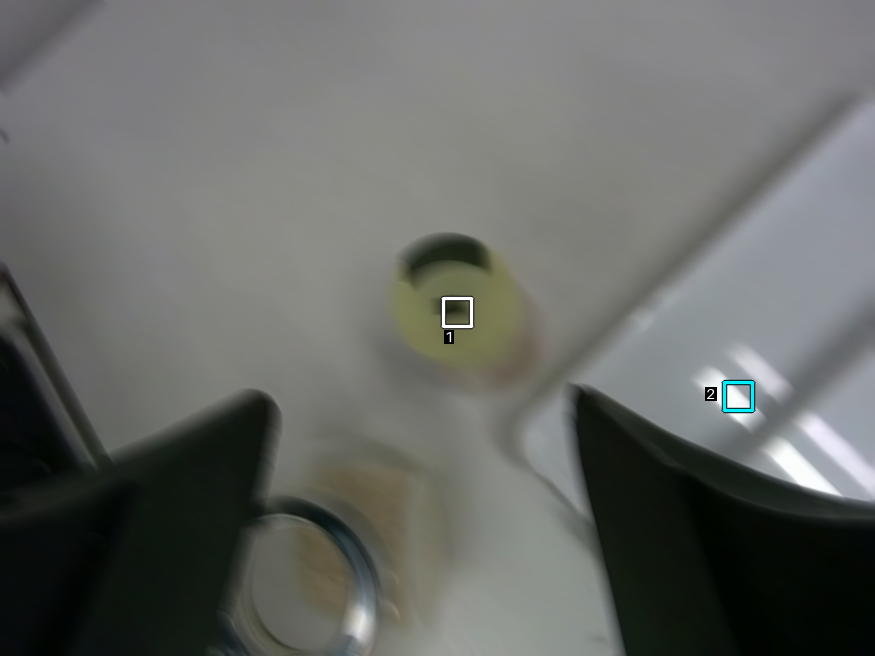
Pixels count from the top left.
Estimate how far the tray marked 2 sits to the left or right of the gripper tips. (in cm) 15.1 centimetres to the right
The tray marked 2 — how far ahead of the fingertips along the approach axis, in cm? Approximately 6.2 centimetres
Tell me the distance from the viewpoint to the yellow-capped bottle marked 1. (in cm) Approximately 19.2 centimetres
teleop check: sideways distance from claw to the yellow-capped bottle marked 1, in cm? 1.2 centimetres to the right
